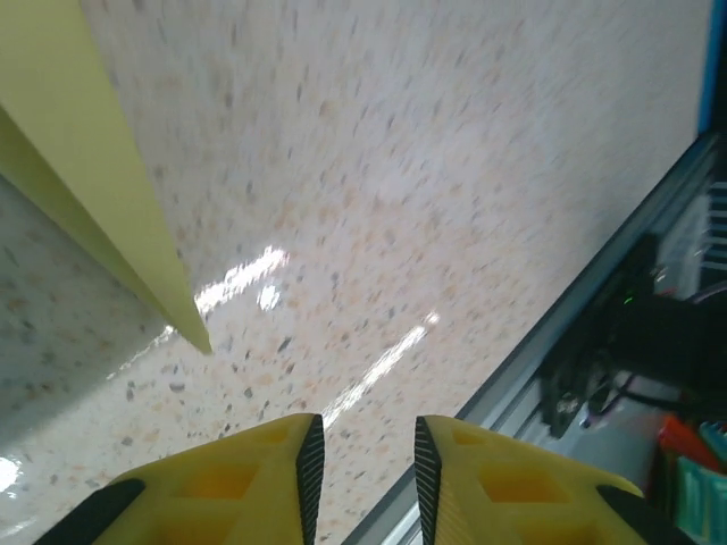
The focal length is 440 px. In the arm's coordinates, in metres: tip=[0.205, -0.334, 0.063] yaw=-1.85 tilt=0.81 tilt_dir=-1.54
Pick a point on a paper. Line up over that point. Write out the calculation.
Paper: at (49, 164)
Going straight down, the gripper lands at: (242, 356)
Gap right in the picture ≈ -0.041 m
Gap up in the picture ≈ 0.056 m
Picture right, in the arm's axes = (cos(yaw), sin(yaw)) = (cos(-1.85), sin(-1.85)) = (-0.276, -0.961)
Picture up, in the arm's axes = (-sin(yaw), cos(yaw)) = (0.961, -0.276)
Move = gap right × picture right + gap up × picture up = -0.041 × (-0.276, -0.961) + 0.056 × (0.961, -0.276) = (0.065, 0.024) m
New position = tip + move = (0.205, -0.334) + (0.065, 0.024) = (0.270, -0.310) m
Length of the move = √(0.065² + 0.024²) = 0.069 m
Lined up to begin with (within 0.02 m)? 0.069 ≥ 0.02, so no
